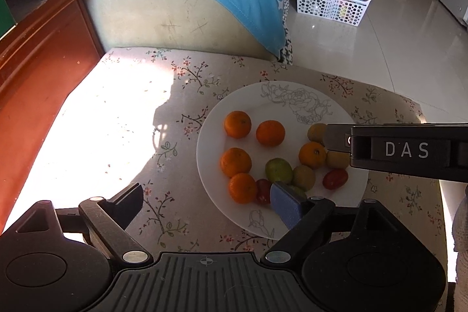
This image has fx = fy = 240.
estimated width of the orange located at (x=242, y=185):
1.1 in
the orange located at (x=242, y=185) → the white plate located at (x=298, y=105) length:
5.6 in
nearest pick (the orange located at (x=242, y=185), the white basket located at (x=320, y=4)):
the orange
